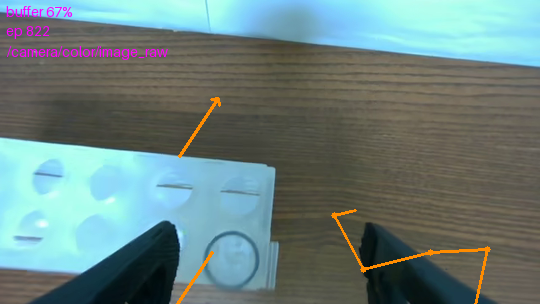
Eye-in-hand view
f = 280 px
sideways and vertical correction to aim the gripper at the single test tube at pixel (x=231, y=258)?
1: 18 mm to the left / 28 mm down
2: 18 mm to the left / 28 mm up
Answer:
1
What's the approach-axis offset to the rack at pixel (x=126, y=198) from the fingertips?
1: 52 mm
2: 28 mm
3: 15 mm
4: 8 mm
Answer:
2
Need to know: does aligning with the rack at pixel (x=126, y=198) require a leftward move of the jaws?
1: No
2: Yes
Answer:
2
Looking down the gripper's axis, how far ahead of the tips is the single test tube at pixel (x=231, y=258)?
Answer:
15 mm
